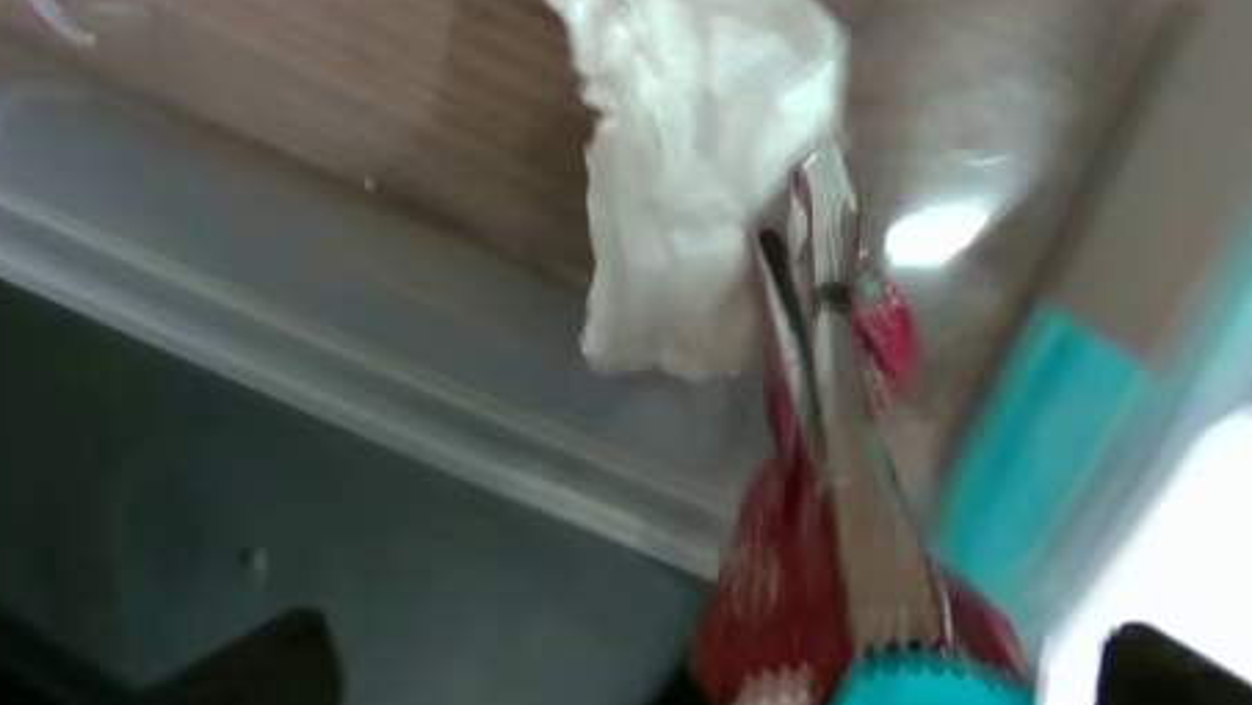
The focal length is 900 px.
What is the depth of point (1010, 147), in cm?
22.4
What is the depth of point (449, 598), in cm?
26.5
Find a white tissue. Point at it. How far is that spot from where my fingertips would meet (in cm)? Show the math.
Where the fingertips would meet: at (713, 658), depth ≈ 9.5 cm
White tissue: at (708, 51), depth ≈ 17.9 cm
Forward = object depth - fingertip depth = 17.9 - 9.5 = 8.4 cm
Right of the fingertips ≈ -0.2 cm
Down from the fingertips ≈ -9.2 cm
Straight-line distance = √(forward² + right² + down²) = √(8.4² + (-0.2)² + (-9.2)²) = 12.5 cm
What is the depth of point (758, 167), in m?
0.179
